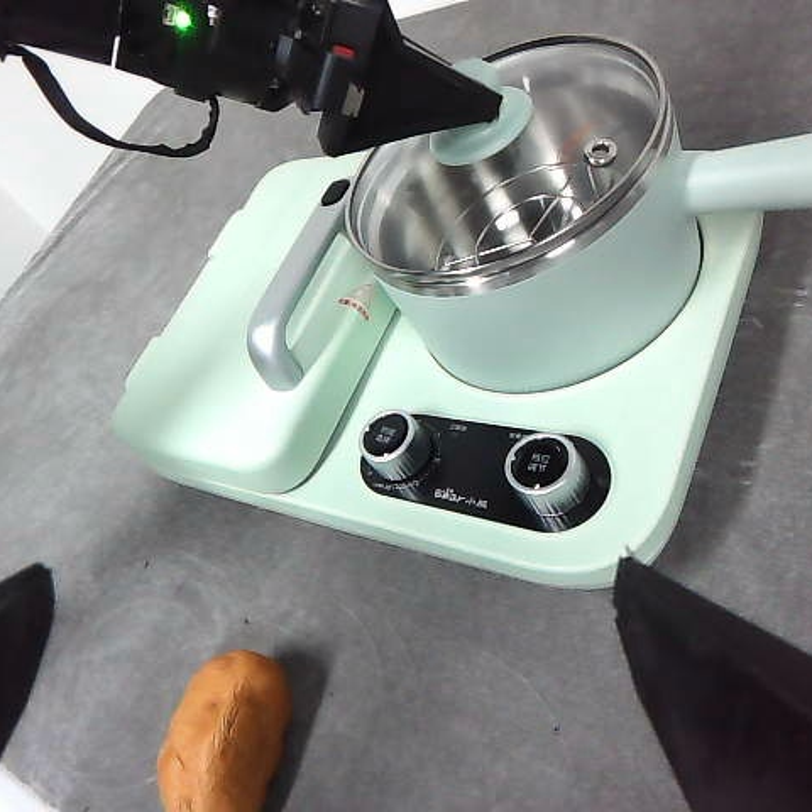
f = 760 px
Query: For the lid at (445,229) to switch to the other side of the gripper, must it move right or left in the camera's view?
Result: Left.
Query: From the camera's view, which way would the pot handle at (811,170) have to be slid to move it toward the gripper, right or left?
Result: Left.
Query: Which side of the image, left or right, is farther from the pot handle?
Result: Left.
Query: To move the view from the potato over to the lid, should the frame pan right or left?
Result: Right.
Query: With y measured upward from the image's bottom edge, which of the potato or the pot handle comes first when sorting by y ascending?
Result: The potato.
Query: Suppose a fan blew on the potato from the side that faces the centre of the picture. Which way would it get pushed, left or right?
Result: Left.
